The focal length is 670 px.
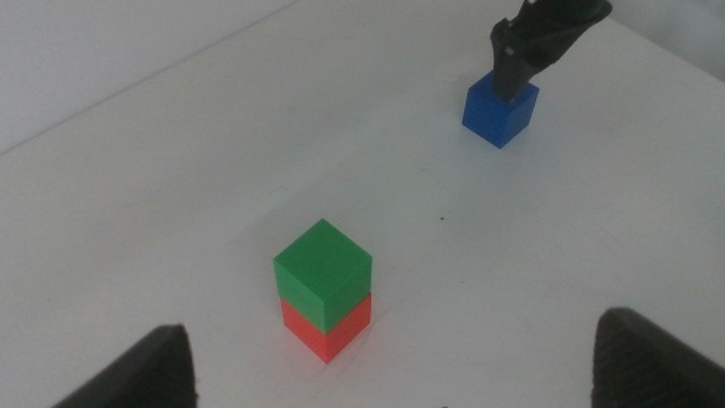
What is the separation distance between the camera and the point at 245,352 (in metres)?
0.55

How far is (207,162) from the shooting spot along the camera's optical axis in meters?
0.68

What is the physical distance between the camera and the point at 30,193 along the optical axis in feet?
2.16

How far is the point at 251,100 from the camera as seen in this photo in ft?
2.40

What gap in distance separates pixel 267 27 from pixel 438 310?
42.7 cm

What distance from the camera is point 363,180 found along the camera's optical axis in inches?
25.90

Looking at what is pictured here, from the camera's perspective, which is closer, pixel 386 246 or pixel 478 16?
pixel 386 246

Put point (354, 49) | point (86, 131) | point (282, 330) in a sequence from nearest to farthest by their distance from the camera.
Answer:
1. point (282, 330)
2. point (86, 131)
3. point (354, 49)

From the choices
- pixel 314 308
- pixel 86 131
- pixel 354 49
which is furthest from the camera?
pixel 354 49

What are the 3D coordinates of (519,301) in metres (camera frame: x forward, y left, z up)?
(0.566, -0.134, -0.083)

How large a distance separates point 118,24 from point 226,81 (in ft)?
0.42

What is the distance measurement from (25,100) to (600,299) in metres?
0.55

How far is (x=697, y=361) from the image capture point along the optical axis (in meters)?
0.09

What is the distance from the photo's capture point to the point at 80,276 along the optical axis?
1.966 ft

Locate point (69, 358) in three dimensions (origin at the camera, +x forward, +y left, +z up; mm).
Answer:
(551, 236, -125)

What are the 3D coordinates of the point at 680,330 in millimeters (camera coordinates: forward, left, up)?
(543, -261, -104)

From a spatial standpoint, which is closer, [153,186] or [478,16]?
[153,186]

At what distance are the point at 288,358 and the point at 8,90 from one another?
35.6 centimetres

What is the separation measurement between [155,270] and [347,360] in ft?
0.64

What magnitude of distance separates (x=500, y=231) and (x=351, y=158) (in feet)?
0.56

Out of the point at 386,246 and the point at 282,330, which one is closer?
the point at 282,330

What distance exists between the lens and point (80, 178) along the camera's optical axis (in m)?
0.67

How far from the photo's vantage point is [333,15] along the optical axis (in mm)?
818
